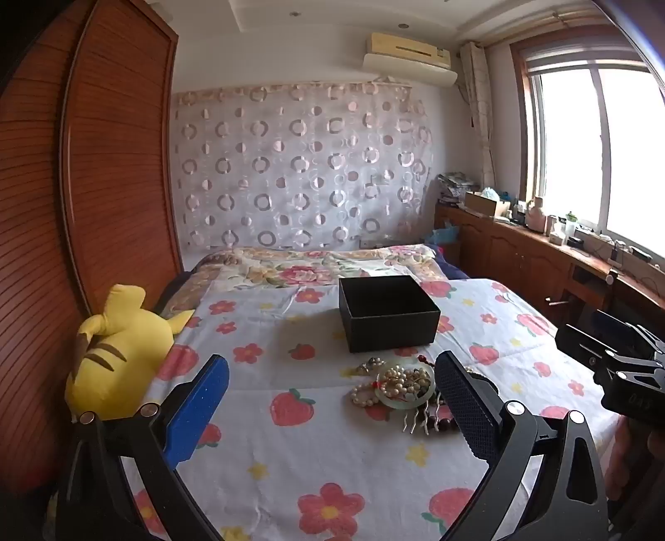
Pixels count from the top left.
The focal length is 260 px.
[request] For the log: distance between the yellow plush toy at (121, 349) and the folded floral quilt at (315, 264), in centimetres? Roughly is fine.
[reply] Roughly 107 centimetres.
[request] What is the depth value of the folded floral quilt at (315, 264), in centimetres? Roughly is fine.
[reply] Roughly 139 centimetres.
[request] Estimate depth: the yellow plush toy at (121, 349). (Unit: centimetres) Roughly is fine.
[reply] Roughly 44 centimetres.
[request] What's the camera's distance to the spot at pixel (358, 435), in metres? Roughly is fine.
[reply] Roughly 0.22 metres.
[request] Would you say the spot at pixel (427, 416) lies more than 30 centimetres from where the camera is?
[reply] No.
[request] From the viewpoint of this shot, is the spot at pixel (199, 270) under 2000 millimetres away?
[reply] Yes.
